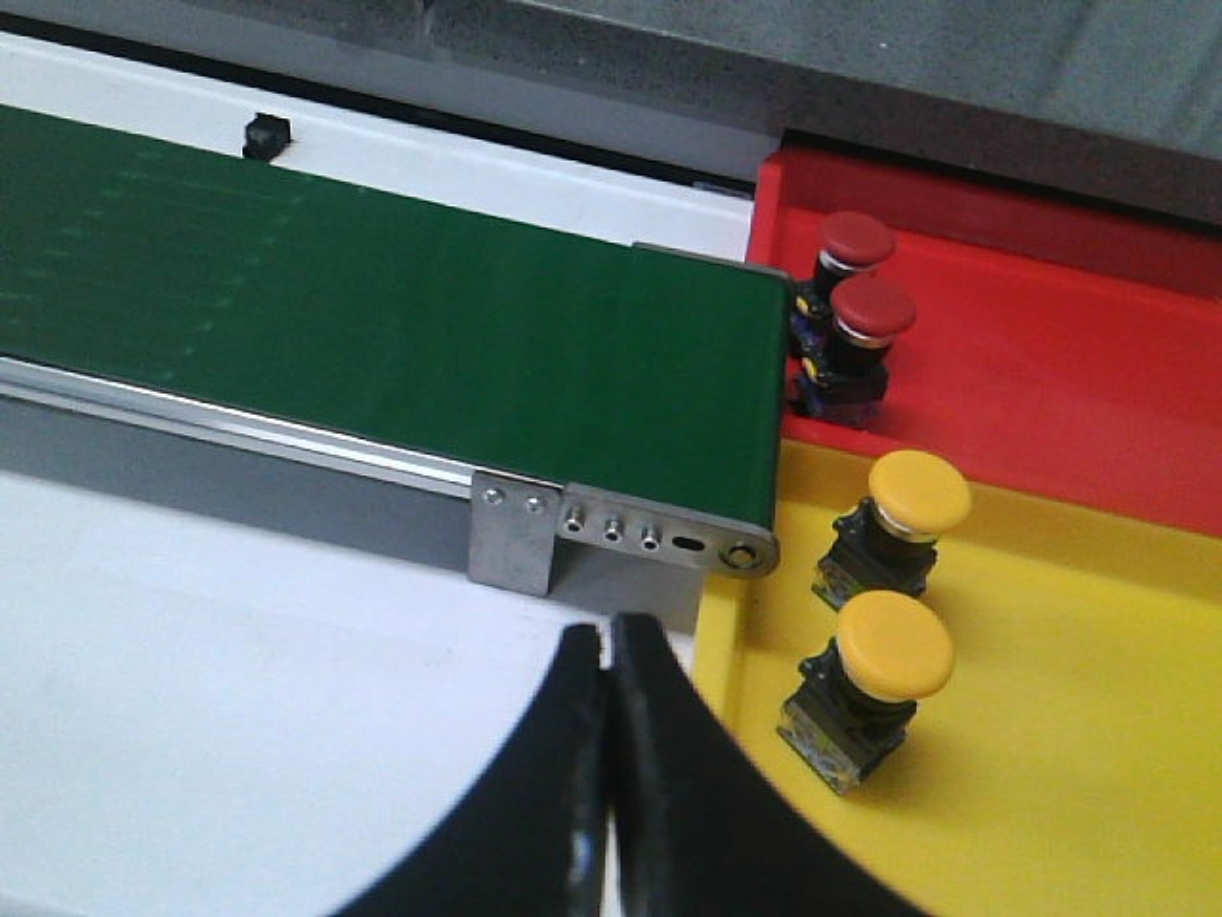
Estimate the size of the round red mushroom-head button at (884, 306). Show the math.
Real span ≈ 3.6 cm
Edges: (833, 306), (915, 306)
Span in the image = 915 − 833 = 82 px
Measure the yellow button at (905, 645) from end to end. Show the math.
Real span ≈ 3.6 cm
Edges: (837, 645), (951, 645)
Span in the image = 951 − 837 = 114 px
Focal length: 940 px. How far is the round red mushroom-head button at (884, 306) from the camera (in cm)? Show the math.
Depth = focal length × real span / span in the image = 940 × 3.6 / 82 = 41.3 cm
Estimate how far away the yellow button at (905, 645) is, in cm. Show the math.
Depth = focal length × real span / span in the image = 940 × 3.6 / 114 = 29.7 cm
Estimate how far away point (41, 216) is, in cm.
39.8
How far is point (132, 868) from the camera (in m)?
0.300
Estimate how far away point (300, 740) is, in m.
0.333
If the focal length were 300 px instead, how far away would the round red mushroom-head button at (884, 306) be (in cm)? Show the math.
Depth = focal length × real span / span in the image = 300 × 3.6 / 82 = 13.2 cm
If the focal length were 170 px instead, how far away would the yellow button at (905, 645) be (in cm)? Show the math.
Depth = focal length × real span / span in the image = 170 × 3.6 / 114 = 5.4 cm
